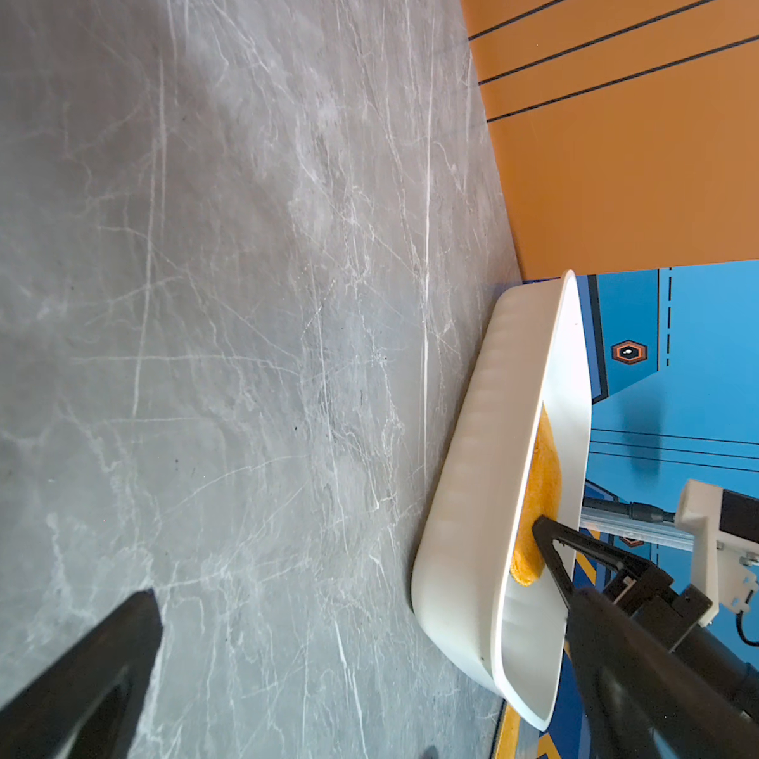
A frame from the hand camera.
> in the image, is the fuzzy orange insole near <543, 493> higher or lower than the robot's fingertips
In the image, the fuzzy orange insole near <543, 493> appears higher than the robot's fingertips.
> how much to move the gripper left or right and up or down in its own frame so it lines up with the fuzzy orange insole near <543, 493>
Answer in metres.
The gripper should go 0.148m right and 0.159m down.
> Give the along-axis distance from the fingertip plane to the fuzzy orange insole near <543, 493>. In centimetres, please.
The fuzzy orange insole near <543, 493> is 21.5cm ahead.
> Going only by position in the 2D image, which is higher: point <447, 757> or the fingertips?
In the 2D image, the fingertips appear higher than point <447, 757>.
